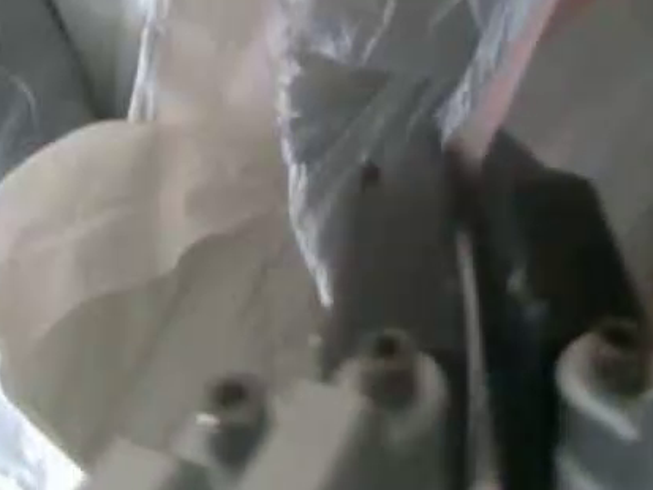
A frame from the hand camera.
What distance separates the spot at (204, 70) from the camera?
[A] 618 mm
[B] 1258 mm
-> A
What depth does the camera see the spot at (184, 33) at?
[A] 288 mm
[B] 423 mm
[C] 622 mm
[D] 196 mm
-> C
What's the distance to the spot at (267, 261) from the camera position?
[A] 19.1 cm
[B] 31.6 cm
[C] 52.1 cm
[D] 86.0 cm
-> C
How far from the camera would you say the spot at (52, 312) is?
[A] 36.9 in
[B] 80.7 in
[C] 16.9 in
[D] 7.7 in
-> C
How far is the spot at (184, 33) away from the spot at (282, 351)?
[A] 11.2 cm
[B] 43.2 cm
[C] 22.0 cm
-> C
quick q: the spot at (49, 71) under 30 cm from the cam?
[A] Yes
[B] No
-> B
